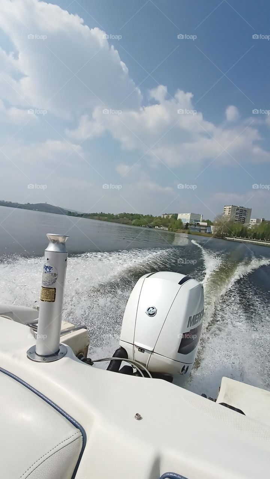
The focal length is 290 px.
How far off is the stainless steel pole base from whoever took this picture in cm?
Answer: 103.6 centimeters
Along the viewing direction, how far away is the metal pole in cm?
Answer: 102.6 centimeters
Estimate the real-world distance between the outboard motor located at x=163, y=322 and the stainless steel pole base located at x=46, y=358. [cm]
Answer: 71.9 centimeters
